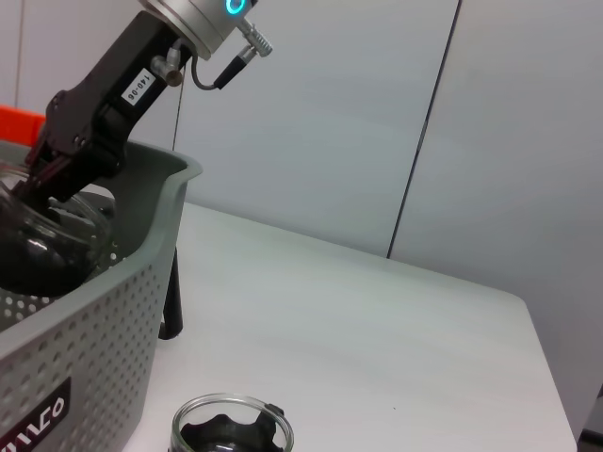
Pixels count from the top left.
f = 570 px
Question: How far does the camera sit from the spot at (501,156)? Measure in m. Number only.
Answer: 0.857

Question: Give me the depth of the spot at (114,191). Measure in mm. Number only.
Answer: 409

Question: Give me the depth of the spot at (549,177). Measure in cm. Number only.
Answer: 85.1

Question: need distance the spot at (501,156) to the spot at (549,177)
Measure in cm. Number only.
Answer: 7.5

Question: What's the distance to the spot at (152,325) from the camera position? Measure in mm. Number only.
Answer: 363

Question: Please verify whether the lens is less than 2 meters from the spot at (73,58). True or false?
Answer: true

